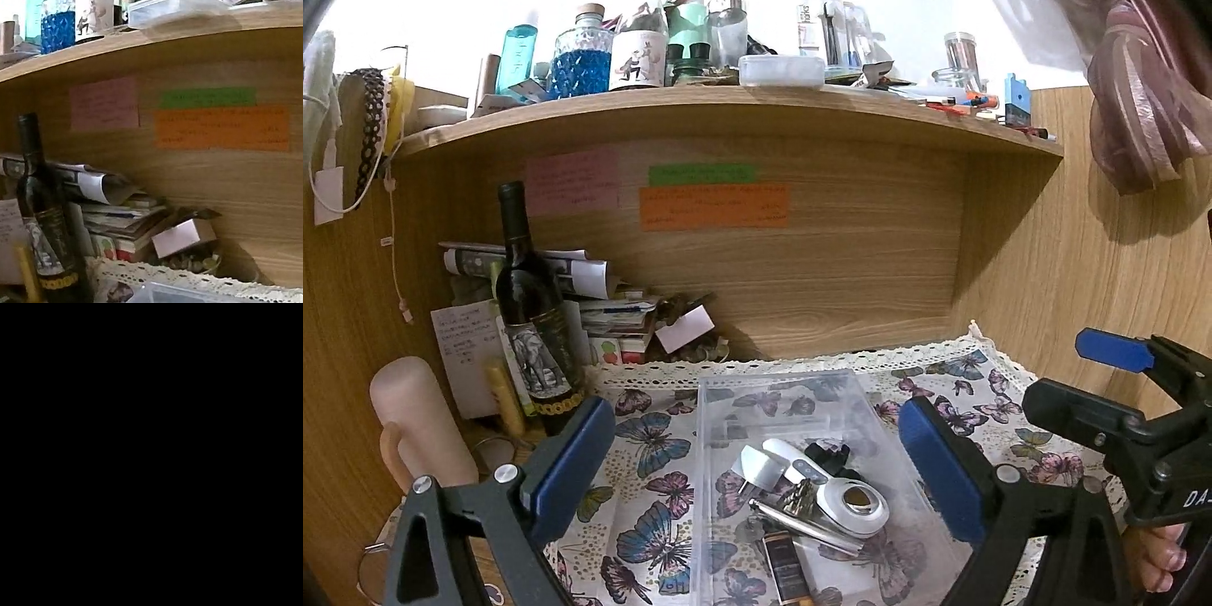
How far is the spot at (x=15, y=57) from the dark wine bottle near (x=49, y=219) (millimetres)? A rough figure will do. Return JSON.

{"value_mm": 223}

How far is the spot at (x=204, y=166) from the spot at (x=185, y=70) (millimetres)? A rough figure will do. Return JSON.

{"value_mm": 147}

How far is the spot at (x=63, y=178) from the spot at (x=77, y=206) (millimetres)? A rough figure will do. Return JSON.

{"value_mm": 47}

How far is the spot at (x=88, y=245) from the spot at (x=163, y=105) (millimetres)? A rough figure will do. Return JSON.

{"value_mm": 236}

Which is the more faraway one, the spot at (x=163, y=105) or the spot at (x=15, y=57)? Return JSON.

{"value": "spot at (x=163, y=105)"}

